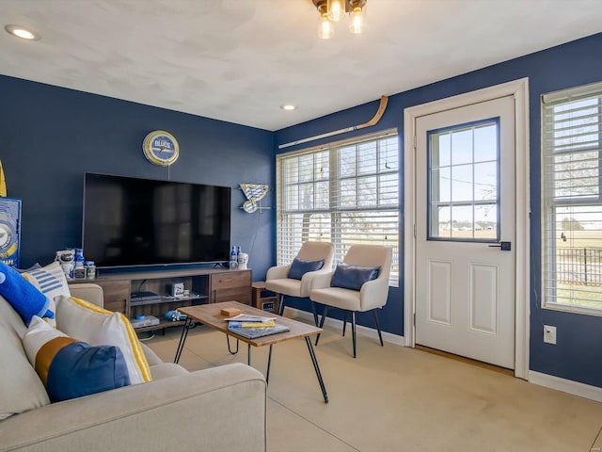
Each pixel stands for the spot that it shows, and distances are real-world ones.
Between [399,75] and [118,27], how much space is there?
84.6 inches

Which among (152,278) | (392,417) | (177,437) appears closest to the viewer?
(177,437)

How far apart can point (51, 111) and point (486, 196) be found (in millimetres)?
3907

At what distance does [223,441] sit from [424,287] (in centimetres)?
265

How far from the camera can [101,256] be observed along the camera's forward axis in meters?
3.55

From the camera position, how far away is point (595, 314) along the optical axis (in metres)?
2.46

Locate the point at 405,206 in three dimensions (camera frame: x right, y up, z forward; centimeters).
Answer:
(98, 18, 355)

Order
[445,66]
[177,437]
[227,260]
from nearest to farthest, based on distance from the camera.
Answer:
[177,437]
[445,66]
[227,260]

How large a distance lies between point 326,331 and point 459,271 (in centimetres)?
148

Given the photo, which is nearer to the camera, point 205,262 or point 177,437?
point 177,437

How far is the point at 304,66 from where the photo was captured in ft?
10.00

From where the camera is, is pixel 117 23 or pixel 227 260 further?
pixel 227 260

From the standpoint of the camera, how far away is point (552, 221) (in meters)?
2.69

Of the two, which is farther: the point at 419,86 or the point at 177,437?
the point at 419,86

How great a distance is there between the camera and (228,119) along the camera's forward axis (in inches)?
179

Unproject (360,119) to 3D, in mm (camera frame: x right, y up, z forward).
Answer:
(632, 1130, 4031)

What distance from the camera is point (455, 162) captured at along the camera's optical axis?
10.7ft

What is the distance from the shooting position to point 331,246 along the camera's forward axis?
420 cm

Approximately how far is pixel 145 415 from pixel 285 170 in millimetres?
4227

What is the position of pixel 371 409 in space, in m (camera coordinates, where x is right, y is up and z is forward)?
(0.42, -1.09, 2.27)

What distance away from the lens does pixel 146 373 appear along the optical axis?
1.25m

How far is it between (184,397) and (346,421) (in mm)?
1331

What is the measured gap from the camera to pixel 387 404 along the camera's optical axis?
233 centimetres
